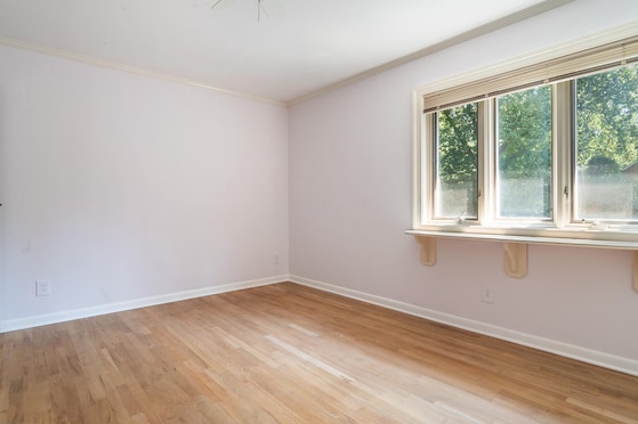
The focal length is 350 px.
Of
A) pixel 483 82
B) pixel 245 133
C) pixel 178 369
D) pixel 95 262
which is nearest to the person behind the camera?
pixel 178 369

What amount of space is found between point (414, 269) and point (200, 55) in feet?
9.52

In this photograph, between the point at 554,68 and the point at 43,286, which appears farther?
the point at 43,286

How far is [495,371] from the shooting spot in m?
2.24

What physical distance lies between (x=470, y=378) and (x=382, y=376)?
21.2 inches

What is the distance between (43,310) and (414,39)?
161 inches

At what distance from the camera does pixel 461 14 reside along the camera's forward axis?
2580 mm

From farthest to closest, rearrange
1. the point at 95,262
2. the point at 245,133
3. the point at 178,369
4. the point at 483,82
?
the point at 245,133 > the point at 95,262 > the point at 483,82 > the point at 178,369

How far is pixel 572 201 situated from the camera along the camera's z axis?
247 centimetres

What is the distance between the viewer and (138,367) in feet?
7.65

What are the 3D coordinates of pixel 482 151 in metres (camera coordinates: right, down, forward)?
(1.39, -0.52, 2.94)

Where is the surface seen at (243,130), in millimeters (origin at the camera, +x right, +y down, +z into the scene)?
(-968, -1054, 4475)

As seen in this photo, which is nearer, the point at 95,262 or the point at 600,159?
the point at 600,159

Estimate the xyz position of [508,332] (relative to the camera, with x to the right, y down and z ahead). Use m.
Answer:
(1.48, 0.94, 2.71)

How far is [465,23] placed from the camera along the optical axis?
8.89 ft

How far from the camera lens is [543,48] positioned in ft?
8.12

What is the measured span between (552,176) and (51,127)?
14.0 ft

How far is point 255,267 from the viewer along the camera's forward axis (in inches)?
181

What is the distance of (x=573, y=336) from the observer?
2393 millimetres

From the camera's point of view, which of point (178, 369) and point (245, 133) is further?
point (245, 133)

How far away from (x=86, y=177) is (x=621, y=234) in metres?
4.35

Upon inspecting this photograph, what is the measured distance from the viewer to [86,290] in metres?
3.40

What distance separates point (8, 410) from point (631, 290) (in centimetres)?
363
